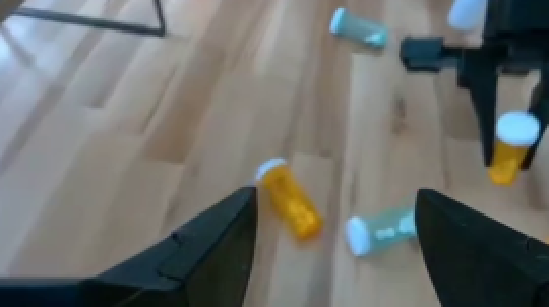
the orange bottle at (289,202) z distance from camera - 291 mm
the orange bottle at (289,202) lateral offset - Left: 27 mm
